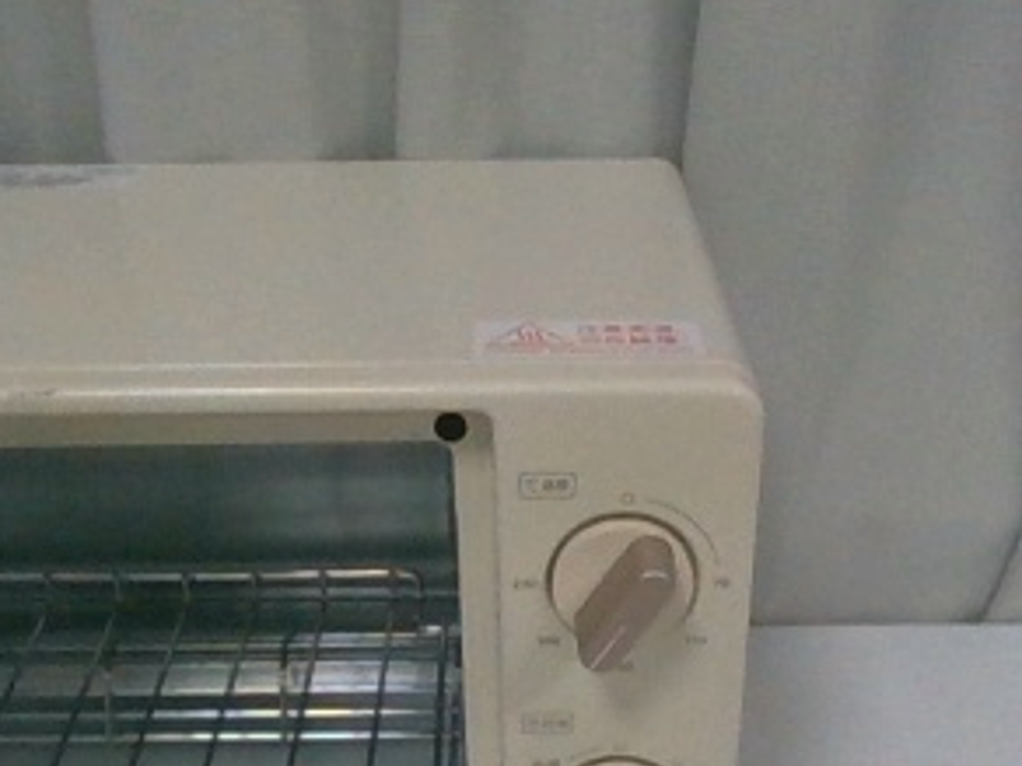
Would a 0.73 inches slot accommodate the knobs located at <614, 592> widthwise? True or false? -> False
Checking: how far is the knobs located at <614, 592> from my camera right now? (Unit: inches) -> 13.1 inches
